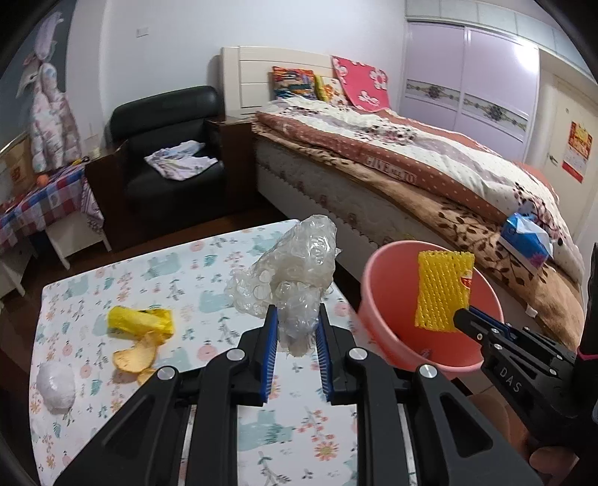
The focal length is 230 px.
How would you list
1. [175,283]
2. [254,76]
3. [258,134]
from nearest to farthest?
[175,283]
[258,134]
[254,76]

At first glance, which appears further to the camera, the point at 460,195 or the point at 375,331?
the point at 460,195

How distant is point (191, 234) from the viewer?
1.17 meters

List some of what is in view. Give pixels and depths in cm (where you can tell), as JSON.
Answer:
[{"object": "pink bin", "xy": [385, 299], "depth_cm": 37.3}, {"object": "white crumpled ball", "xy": [56, 385]}, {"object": "checkered side table", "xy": [34, 202]}, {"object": "black armchair", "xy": [168, 150], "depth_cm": 108.5}, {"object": "yellow wrapper", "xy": [140, 320], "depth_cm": 21.5}, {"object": "blue tissue pack", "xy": [527, 239]}]

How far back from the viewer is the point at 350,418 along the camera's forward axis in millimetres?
175

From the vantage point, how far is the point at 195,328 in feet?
0.81

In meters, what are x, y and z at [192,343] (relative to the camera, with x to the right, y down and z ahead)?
(-0.120, 0.102, 0.230)

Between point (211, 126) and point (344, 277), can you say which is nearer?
point (344, 277)

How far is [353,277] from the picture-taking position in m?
0.89

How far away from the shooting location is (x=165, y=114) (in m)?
1.14

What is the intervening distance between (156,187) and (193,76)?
40.74 inches

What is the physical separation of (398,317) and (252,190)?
1.11 meters

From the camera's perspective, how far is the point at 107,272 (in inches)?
11.04

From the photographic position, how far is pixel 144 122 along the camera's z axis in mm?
1075

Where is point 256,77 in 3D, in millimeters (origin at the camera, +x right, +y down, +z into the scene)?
(-311, -1332, 1350)

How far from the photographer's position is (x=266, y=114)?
3.847ft

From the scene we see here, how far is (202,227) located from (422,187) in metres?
1.10

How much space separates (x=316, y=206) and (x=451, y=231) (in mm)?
552
